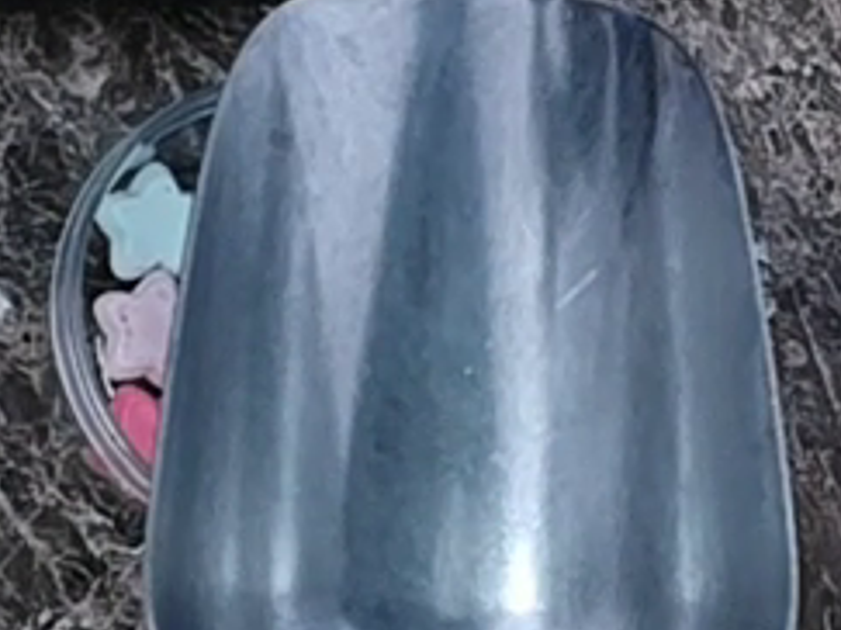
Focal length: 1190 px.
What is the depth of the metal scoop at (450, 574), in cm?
10.5
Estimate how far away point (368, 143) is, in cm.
12.6
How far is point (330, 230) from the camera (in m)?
0.120
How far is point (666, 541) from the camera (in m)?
0.110
